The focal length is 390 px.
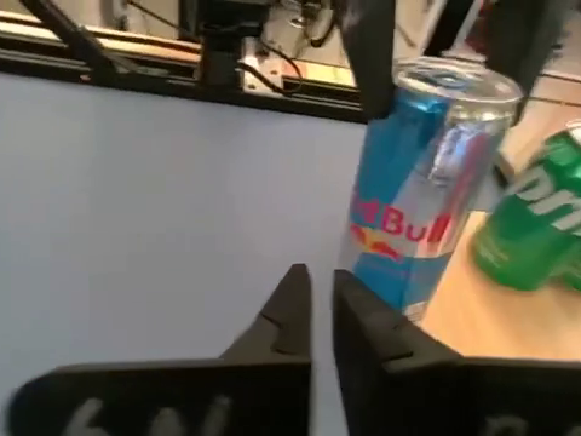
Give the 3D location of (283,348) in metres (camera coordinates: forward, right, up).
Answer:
(0.062, -0.001, -0.021)

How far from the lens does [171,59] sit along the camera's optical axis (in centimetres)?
50.2

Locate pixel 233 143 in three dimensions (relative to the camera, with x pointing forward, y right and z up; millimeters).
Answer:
(452, -66, 86)

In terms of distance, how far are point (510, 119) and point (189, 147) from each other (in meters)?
0.343

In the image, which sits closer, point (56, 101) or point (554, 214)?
point (554, 214)

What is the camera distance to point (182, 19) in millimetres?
455

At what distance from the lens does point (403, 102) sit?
0.149 metres

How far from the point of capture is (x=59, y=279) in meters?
0.282

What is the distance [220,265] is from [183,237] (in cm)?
4.3

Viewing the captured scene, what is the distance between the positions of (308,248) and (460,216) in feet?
0.632

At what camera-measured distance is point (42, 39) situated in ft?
1.586

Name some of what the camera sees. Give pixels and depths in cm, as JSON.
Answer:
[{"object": "held can", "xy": [420, 182], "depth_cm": 16.2}]

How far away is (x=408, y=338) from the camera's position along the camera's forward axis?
6.8 centimetres

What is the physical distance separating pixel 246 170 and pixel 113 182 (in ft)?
0.435

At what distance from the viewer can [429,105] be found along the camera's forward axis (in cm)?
14.4

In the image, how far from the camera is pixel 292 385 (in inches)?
1.40

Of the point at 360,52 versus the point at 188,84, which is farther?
the point at 188,84

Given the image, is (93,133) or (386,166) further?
(93,133)
